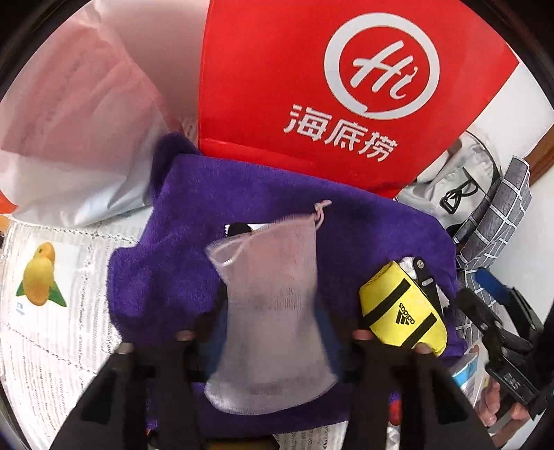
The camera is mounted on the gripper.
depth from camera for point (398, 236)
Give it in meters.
Approx. 0.232 m
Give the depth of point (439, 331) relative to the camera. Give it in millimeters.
Approx. 146 mm
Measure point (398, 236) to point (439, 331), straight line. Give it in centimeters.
Approx. 12.7 cm
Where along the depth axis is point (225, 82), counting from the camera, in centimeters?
Approx. 10.9 cm
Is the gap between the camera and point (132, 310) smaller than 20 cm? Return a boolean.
True
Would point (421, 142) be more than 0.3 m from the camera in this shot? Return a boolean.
False
